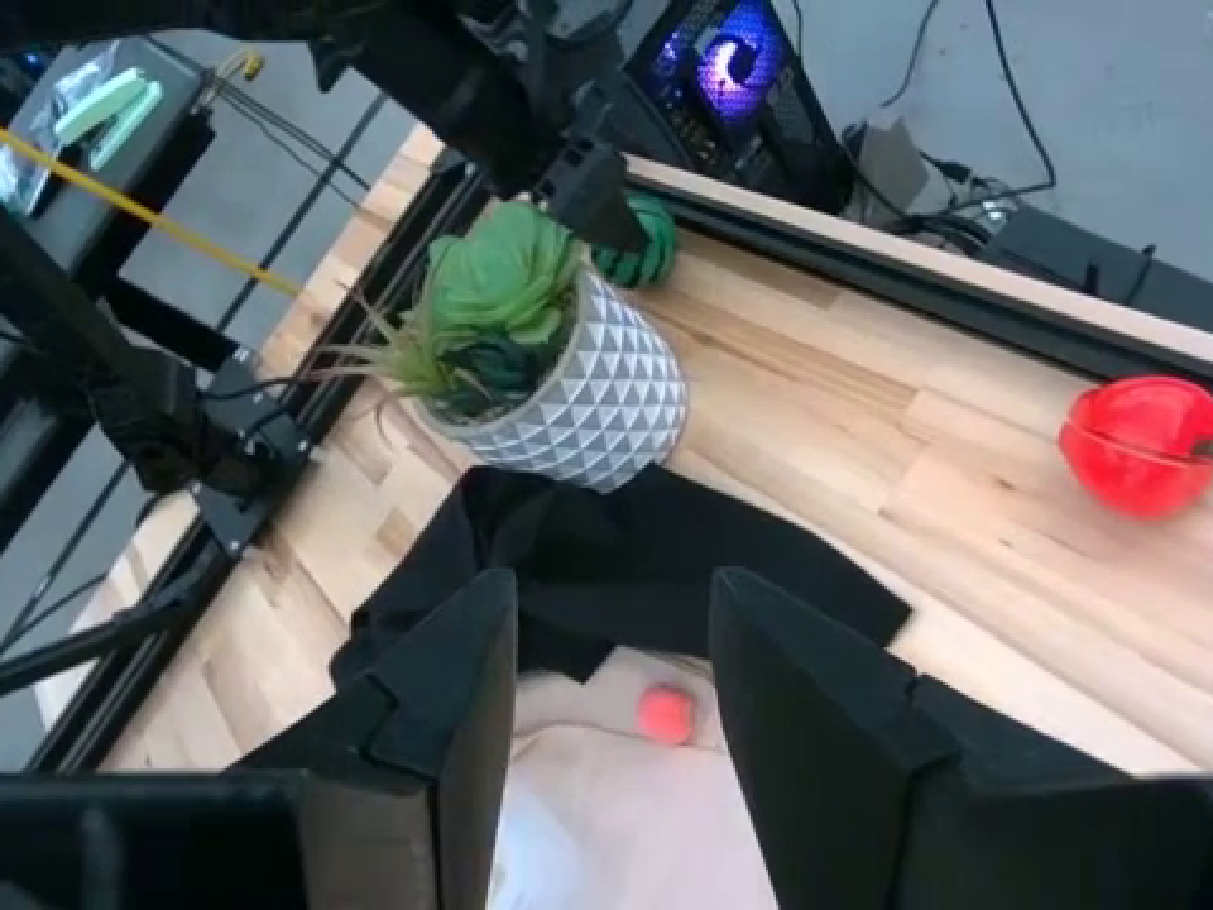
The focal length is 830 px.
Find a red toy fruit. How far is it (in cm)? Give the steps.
Pixel: (1146, 438)
Edges: (1112, 506), (1175, 379)
Size in the image = √((1175 - 1112)² + (506 - 379)²) = 142 px
Real size ≈ 5.8 cm
Depth = focal length × real size / size in the image = 830 × 5.8 / 142 = 33.9 cm
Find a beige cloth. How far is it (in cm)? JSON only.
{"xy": [622, 832], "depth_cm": 44.7}
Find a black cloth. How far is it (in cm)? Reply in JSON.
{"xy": [617, 554], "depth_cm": 48.1}
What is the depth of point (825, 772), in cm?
7.4
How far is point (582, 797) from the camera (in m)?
0.47
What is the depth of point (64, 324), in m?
0.55
